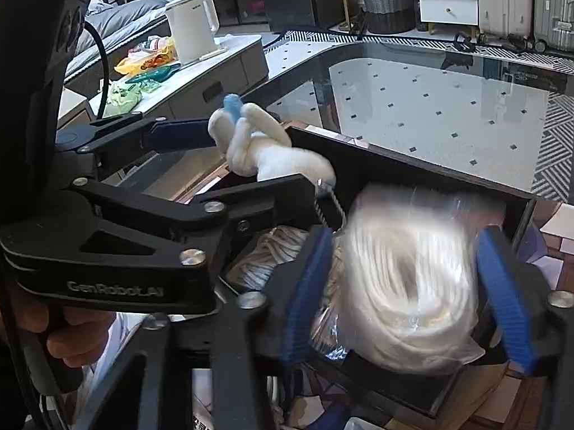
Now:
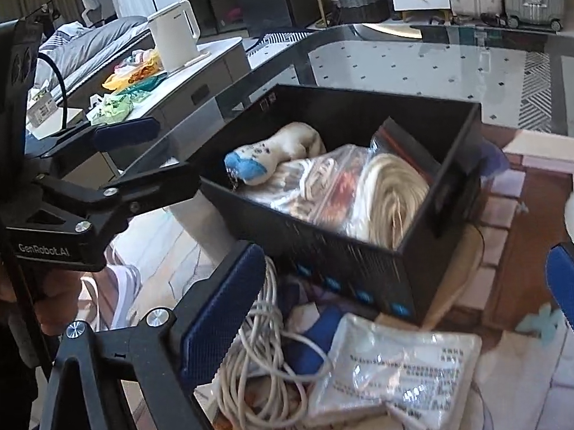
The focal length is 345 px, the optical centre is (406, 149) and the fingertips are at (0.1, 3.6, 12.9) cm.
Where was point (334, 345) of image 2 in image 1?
out of view
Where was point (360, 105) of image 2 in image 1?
[400, 170]
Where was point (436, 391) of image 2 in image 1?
out of view
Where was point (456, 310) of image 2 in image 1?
[474, 422]
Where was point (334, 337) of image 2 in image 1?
out of view
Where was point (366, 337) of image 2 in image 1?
out of view
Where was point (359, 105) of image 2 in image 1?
[398, 169]
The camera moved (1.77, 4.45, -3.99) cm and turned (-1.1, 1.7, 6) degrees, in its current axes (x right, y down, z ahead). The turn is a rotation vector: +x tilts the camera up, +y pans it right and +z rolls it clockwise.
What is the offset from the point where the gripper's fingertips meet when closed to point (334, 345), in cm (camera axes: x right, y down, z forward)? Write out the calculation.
Match in image 1: out of view, so can't triangulate
Estimated depth ~ 16.1 cm
Right of the camera ~ -3.9 cm
Down from the camera ~ 10.6 cm
Offset = (right, down, depth) - fingertips = (-3.9, 10.6, 16.1) - (0.1, 3.6, 12.9) = (-4.0, 7.0, 3.2) cm
Between the fingers? no
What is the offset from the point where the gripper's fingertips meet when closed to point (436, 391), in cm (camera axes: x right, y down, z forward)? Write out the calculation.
Match in image 1: out of view, so can't triangulate
Estimated depth ~ 13.6 cm
Right of the camera ~ 1.4 cm
Down from the camera ~ 11.7 cm
Offset = (right, down, depth) - fingertips = (1.4, 11.7, 13.6) - (0.1, 3.6, 12.9) = (1.3, 8.1, 0.7) cm
Between the fingers? no
